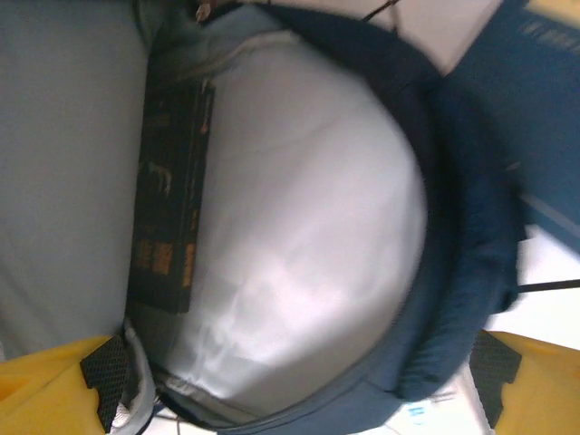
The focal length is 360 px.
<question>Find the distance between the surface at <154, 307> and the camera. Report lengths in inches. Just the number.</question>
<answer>12.5</answer>
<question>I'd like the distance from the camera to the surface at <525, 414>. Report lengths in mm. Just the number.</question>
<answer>72</answer>
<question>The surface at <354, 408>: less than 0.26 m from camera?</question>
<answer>yes</answer>
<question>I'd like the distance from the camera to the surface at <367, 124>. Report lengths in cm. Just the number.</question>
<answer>24.8</answer>
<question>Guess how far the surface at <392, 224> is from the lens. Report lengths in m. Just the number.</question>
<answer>0.230</answer>
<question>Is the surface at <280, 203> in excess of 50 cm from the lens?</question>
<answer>no</answer>
